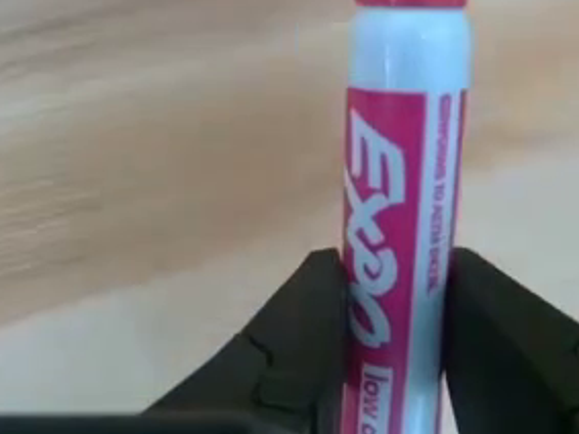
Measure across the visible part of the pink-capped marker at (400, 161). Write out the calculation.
Actual span ≈ 1.5 cm
Edges: (344, 160), (459, 163)
Span in pixels = √((459 - 344)² + (163 - 160)²) = 115 px
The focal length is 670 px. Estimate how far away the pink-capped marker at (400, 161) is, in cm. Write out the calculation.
Depth = focal length · actual span / span in pixels = 670 · 1.5 / 115 = 8.7 cm
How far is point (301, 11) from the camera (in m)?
0.14
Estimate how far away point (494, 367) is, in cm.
7.6
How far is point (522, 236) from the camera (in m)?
0.18
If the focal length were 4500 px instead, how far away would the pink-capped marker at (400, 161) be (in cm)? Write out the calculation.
Depth = focal length · actual span / span in pixels = 4500 · 1.5 / 115 = 58.7 cm
